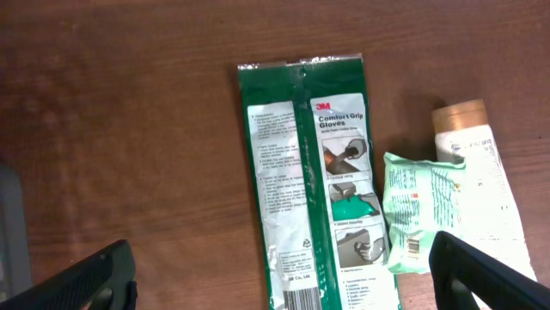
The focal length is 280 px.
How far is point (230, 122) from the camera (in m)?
0.31
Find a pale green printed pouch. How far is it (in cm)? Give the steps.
Pixel: (424, 196)
Endpoints: (422, 272), (425, 161)
Apparent size = √((425 - 422)² + (272 - 161)²) = 111 px
Physical size ≈ 11.2 cm
Depth = focal length × physical size / apparent size = 280 × 11.2 / 111 = 28.3 cm
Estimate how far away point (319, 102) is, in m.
0.30
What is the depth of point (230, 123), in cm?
31.4
